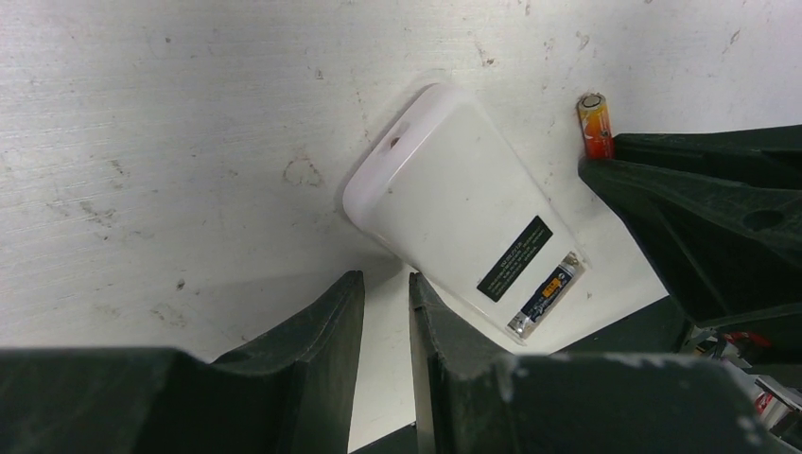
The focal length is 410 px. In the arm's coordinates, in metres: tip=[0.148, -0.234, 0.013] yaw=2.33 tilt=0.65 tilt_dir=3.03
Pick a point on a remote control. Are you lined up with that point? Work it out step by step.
Remote control: pixel (454, 203)
Where the gripper would land if lowered straight down: (376, 269)
Error right in the image ≈ 0.020 m
Error up in the image ≈ 0.030 m
Image right, in the arm's axes = (cos(yaw), sin(yaw)) = (cos(2.33), sin(2.33)) = (-0.688, 0.725)
Image up, in the arm's axes = (-sin(yaw), cos(yaw)) = (-0.725, -0.688)
Move = error right × image right + error up × image up = 0.020 × (-0.688, 0.725) + 0.030 × (-0.725, -0.688) = (-0.036, -0.006) m
Goal = tip + move = (0.148, -0.234) + (-0.036, -0.006) = (0.112, -0.240) m
Distance to move = √((-0.036)² + (-0.006)²) = 0.036 m
Lined up (within 0.02 m)? 0.036 ≥ 0.02, so no
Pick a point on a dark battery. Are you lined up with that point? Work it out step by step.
Dark battery: pixel (547, 295)
Where the gripper would land if lowered straight down: (376, 269)
Error right in the image ≈ 0.078 m
Error up in the image ≈ -0.028 m
Image right, in the arm's axes = (cos(yaw), sin(yaw)) = (cos(2.33), sin(2.33)) = (-0.688, 0.725)
Image up, in the arm's axes = (-sin(yaw), cos(yaw)) = (-0.725, -0.688)
Move = error right × image right + error up × image up = 0.078 × (-0.688, 0.725) + (-0.028) × (-0.725, -0.688) = (-0.033, 0.076) m
Goal = tip + move = (0.148, -0.234) + (-0.033, 0.076) = (0.115, -0.158) m
Distance to move = √((-0.033)² + 0.076²) = 0.083 m
Lined up (within 0.02 m)? 0.083 ≥ 0.02, so no
